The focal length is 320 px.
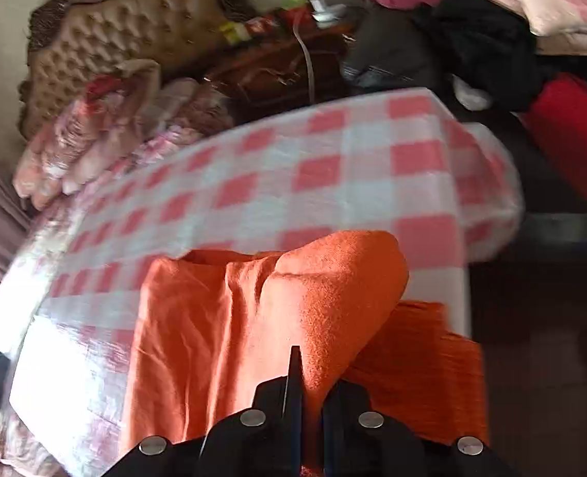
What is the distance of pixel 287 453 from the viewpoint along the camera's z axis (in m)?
0.062

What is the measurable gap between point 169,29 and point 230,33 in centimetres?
36.7

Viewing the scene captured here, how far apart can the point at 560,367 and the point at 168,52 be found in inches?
77.55

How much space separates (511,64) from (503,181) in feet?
0.734

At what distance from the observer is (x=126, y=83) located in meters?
1.154

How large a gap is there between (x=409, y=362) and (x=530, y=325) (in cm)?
75.9

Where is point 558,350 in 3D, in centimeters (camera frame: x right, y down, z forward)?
(68.3, 26.3, 56.7)

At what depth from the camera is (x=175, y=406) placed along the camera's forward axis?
22.5 centimetres

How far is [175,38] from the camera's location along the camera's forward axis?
4.111 feet

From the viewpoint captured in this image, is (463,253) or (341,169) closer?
(463,253)

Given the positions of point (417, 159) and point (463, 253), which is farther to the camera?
point (417, 159)

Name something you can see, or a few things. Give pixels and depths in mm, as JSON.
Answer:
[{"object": "orange pants", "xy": [224, 348], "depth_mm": 227}]

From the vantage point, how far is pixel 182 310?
27.4 centimetres

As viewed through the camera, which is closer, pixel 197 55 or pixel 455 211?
pixel 455 211

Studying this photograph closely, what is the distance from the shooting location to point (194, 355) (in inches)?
9.72

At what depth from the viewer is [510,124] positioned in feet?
1.500

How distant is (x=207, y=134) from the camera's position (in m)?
1.087

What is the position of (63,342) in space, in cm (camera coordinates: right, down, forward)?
(-38.6, 15.7, 40.6)
